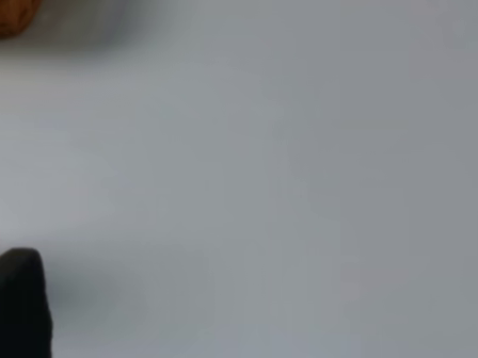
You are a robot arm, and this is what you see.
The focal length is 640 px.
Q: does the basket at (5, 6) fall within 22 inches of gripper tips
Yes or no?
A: Yes
